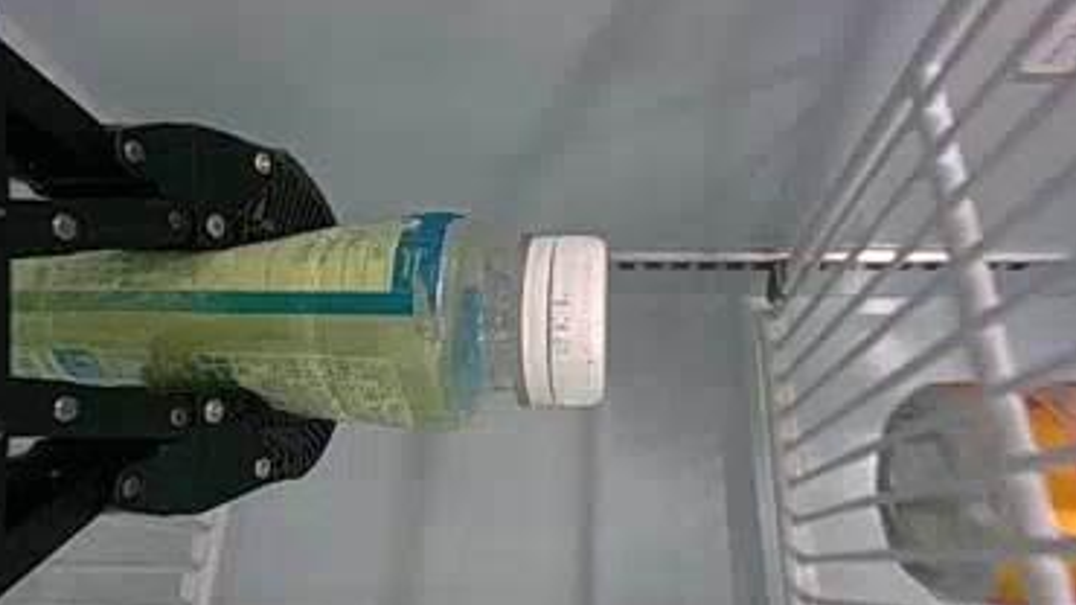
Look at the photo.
Along whichever side is longest, how long is the white cap at 565,260? Tell me briefly.

Looks like 1.5 inches.

check: width of the white cap at 565,260 < 1.3 inches?

Yes

How far is the bottle at 373,324 away from the white cap at 565,260? Tell me briefly.

Best guess: 1.7 inches.

